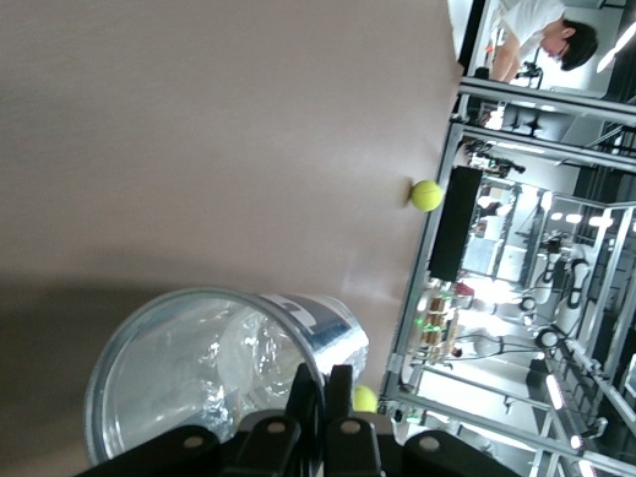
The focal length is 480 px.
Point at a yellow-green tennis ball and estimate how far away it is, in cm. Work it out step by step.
Pixel: (425, 194)
Edges: (415, 206), (437, 184)
Apparent span = √((437 - 415)² + (206 - 184)²) = 31 px
Actual span ≈ 6.5 cm
Depth = focal length · actual span / apparent span = 480 · 6.5 / 31 = 100.6 cm
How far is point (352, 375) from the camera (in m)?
0.153
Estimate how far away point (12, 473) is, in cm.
18.6
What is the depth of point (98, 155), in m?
0.188
